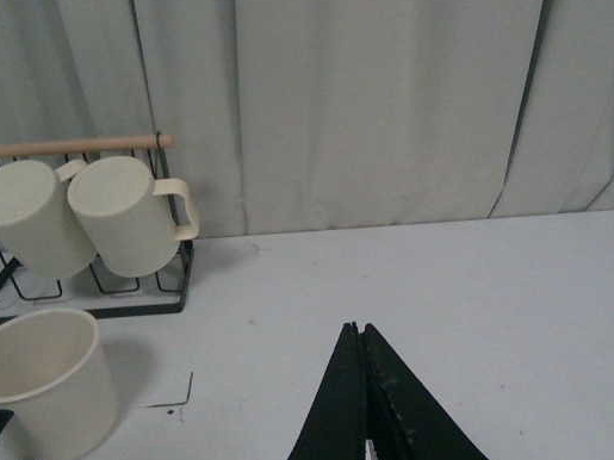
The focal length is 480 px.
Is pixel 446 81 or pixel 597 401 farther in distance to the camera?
pixel 446 81

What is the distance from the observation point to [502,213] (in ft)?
2.16

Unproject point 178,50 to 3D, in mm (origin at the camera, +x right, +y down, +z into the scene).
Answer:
(-130, -182, 475)

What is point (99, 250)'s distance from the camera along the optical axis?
0.45 m

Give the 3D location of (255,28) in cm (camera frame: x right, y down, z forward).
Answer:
(-5.1, -20.1, 46.8)

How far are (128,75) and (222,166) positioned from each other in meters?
0.14

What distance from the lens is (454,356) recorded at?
1.474ft

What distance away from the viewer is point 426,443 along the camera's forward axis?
0.216ft

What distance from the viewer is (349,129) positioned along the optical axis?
1.808 feet

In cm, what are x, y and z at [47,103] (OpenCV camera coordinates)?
(-27.8, -13.6, 49.9)

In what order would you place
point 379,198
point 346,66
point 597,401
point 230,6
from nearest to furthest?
point 597,401 < point 230,6 < point 346,66 < point 379,198

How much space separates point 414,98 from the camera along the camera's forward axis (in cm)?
53.6

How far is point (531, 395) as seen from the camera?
0.41 m

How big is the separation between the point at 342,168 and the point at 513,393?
30.9cm

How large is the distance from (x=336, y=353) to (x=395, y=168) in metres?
0.53

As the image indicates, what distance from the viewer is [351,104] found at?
532 millimetres

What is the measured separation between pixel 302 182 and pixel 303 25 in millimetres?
188

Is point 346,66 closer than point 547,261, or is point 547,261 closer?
point 346,66

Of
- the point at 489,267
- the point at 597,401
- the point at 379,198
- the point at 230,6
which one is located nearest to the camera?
the point at 597,401

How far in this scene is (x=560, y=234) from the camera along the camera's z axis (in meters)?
0.63

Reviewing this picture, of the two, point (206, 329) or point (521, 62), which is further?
point (521, 62)

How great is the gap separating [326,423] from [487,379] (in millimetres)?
402

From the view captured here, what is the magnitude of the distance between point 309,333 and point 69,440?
0.23m
